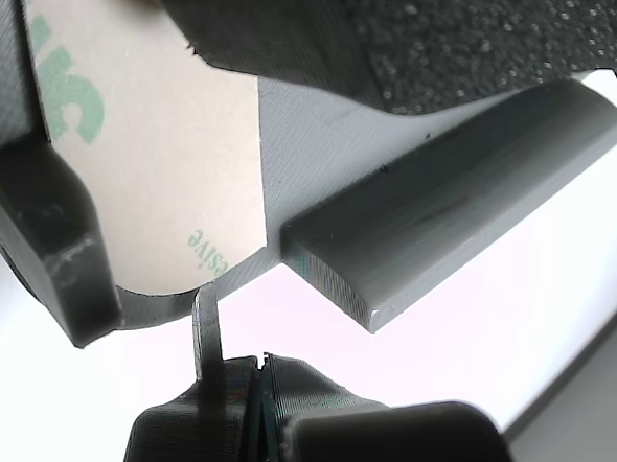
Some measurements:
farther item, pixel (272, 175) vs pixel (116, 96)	pixel (272, 175)
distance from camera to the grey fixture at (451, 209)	12.5 cm
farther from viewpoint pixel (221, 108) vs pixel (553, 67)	pixel (221, 108)
